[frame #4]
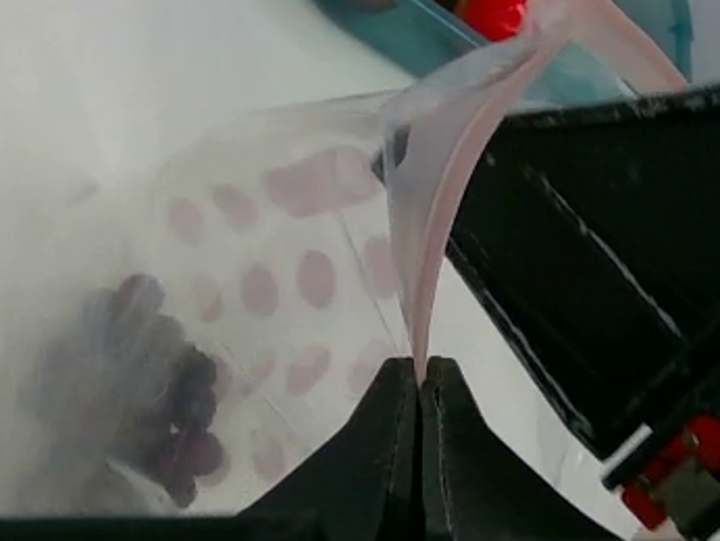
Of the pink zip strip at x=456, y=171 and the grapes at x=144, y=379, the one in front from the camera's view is the pink zip strip.
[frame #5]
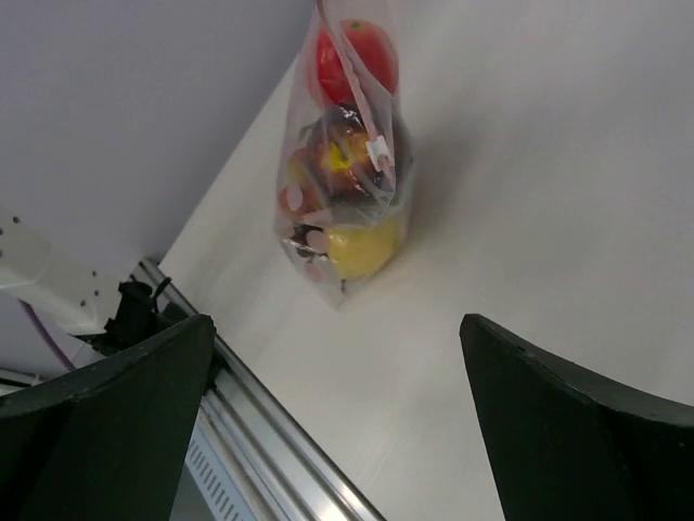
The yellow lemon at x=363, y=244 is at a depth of 38.3 cm.
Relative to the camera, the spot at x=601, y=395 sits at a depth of 8.0 cm.
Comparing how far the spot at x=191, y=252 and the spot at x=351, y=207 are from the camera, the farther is the spot at x=191, y=252.
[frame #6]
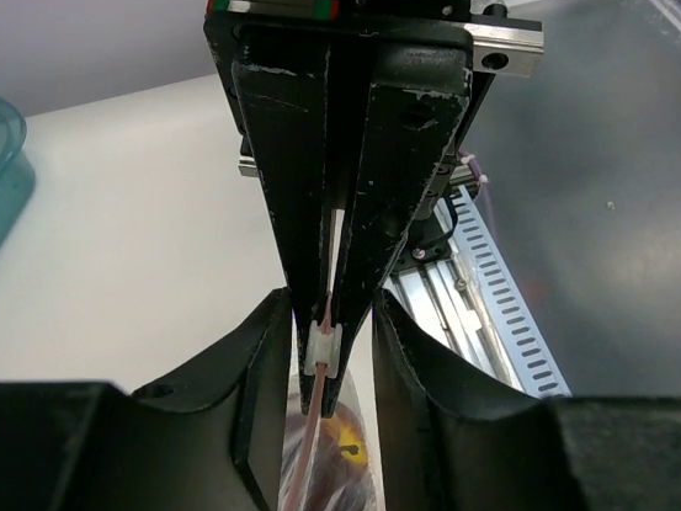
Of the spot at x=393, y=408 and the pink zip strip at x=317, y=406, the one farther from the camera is the pink zip strip at x=317, y=406.
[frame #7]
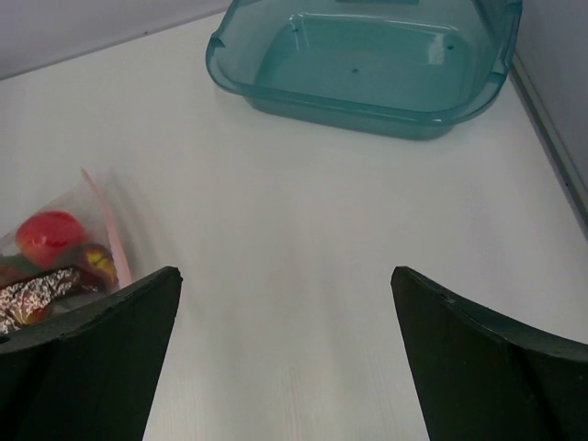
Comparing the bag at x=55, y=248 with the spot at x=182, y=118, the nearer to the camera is the bag at x=55, y=248.
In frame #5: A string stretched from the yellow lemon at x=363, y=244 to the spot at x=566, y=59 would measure 28.4 cm.
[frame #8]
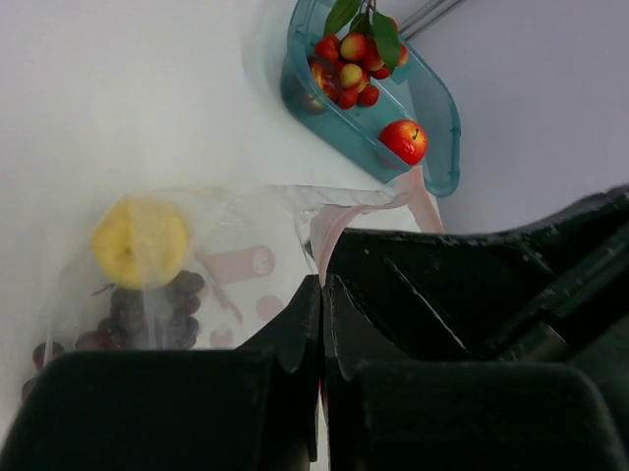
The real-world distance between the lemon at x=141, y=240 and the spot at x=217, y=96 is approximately 25.5 cm.
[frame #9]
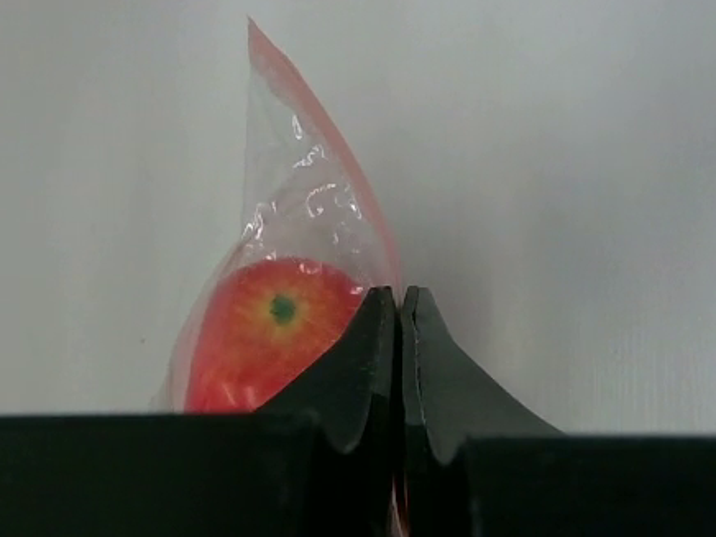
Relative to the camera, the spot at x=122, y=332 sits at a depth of 44.7 cm.
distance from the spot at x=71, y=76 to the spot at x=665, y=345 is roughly 44.2 cm
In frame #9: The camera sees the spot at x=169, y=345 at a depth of 43.4 cm.
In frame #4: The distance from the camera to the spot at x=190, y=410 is 42.6 cm.
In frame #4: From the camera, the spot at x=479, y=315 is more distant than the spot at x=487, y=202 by 40.4 cm.
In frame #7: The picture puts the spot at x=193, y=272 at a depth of 46.0 cm.
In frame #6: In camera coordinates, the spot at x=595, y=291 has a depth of 48.5 cm.
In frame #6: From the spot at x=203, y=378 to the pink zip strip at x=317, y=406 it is 7.9 cm.
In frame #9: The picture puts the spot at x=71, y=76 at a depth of 47.8 cm.
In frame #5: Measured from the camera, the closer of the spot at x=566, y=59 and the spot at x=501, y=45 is the spot at x=566, y=59.
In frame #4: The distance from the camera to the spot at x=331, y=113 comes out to 53.4 cm.
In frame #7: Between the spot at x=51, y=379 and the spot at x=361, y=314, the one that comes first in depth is the spot at x=51, y=379.
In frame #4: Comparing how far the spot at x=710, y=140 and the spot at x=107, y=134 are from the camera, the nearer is the spot at x=710, y=140.
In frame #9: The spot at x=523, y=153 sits 35.7 cm from the camera.
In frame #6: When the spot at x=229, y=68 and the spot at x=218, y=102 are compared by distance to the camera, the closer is the spot at x=229, y=68.
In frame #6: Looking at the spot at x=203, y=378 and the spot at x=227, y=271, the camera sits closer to the spot at x=203, y=378.
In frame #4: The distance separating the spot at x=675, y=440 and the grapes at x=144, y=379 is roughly 34.1 cm.
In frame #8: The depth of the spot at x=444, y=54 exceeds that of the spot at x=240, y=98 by 27.7 cm.
